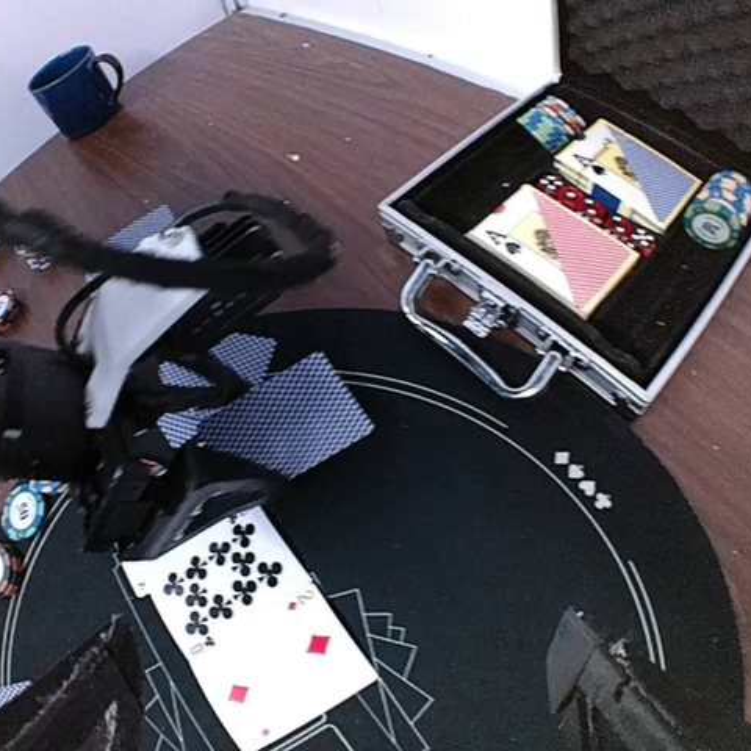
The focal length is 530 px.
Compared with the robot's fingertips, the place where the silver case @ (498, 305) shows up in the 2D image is higher.
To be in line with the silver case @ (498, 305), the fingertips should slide 0.085 m right.
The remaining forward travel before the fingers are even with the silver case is 0.212 m.
